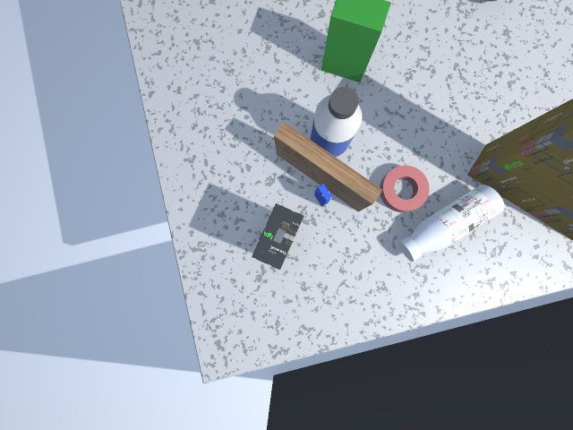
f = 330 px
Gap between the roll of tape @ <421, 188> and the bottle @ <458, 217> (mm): 18
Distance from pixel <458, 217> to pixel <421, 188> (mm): 60
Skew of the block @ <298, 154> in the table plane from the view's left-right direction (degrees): 36
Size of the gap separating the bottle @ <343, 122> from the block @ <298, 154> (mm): 11
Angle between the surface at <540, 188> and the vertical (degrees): 0
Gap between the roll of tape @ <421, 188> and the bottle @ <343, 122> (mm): 65
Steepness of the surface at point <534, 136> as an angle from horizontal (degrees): 90
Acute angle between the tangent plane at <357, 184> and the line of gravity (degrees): 90
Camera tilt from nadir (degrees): 6
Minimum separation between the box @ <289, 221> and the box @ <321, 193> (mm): 37
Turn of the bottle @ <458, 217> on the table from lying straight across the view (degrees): 31
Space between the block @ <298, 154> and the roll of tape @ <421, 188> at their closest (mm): 20
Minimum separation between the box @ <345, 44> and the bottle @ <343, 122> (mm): 71
